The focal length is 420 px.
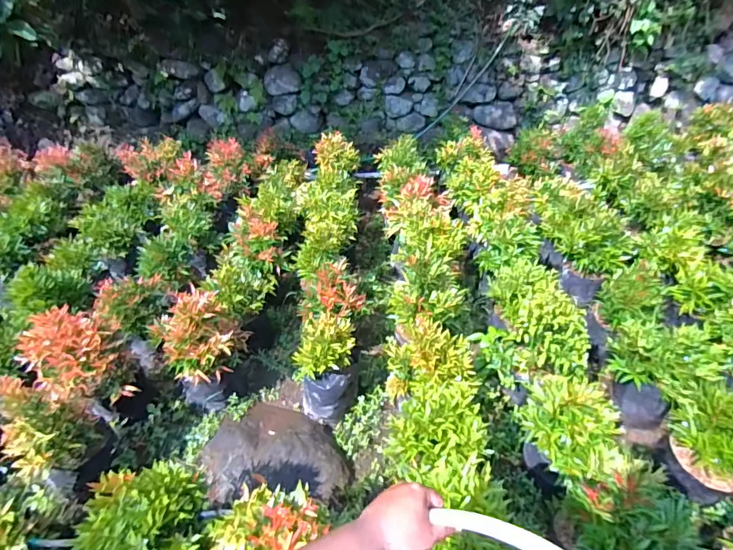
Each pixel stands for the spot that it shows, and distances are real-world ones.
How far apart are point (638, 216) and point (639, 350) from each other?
41.27 inches

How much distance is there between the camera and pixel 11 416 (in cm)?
131.1

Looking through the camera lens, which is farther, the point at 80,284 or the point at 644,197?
the point at 644,197

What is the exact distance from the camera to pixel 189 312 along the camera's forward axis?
1.526 metres

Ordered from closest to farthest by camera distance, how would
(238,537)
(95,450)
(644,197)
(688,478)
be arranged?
(238,537), (688,478), (95,450), (644,197)

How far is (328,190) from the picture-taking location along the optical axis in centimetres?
240.5

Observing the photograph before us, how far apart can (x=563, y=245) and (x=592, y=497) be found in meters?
1.285

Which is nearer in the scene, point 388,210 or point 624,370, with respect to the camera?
point 624,370

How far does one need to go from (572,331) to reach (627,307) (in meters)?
0.459

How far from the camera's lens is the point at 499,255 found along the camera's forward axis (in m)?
1.896

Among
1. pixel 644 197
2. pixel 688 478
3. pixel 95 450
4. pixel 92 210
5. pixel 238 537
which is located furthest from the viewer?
pixel 92 210

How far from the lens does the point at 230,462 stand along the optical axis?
1.538m

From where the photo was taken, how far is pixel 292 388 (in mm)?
1870

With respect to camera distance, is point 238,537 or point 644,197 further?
point 644,197

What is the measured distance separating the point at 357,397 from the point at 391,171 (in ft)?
4.392

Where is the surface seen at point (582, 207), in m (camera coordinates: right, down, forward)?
(1.099, -0.343, 2.125)

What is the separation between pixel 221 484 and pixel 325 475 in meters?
0.370

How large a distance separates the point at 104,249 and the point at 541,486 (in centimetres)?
236.2

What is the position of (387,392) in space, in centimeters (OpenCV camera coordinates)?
(8.8, 48.5, 176.5)

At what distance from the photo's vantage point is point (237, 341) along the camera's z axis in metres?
1.664

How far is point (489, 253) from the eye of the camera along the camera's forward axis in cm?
196.2

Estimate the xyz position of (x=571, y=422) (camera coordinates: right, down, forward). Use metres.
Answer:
(0.622, 0.446, 1.277)

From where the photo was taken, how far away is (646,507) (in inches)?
39.21
